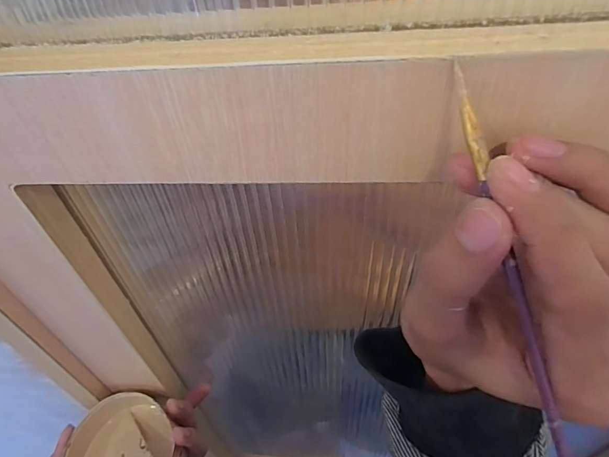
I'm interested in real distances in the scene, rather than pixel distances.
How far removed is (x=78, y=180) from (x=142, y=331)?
0.539 ft

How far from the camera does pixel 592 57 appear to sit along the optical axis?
122 mm

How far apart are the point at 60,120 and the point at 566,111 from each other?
173 mm

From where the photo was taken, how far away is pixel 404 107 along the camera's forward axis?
137mm

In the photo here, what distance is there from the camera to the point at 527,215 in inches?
4.71

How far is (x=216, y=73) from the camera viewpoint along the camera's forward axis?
0.426 feet

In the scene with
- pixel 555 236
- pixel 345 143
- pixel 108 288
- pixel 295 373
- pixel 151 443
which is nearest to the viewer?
pixel 555 236

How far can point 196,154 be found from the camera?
156mm

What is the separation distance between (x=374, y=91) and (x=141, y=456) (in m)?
0.326

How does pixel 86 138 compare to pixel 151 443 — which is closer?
pixel 86 138

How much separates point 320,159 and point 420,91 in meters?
0.042

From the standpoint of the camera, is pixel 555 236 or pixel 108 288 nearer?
pixel 555 236

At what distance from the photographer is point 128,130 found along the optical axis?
0.488 feet

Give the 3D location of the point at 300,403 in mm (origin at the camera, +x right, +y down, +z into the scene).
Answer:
(-13, 391, 997)

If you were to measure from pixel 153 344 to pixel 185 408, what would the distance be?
2.56 inches

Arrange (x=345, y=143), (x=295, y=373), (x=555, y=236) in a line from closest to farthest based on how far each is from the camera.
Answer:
(x=555, y=236)
(x=345, y=143)
(x=295, y=373)

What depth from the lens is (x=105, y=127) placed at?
5.84 inches

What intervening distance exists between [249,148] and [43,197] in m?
0.114

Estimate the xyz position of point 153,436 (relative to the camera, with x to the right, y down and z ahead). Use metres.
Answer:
(-0.120, 0.162, 0.340)

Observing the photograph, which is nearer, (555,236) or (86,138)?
(555,236)

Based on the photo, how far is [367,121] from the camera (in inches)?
5.56

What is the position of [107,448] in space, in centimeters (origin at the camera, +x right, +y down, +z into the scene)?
(-16.0, 17.6, 34.7)

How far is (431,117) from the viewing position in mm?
139
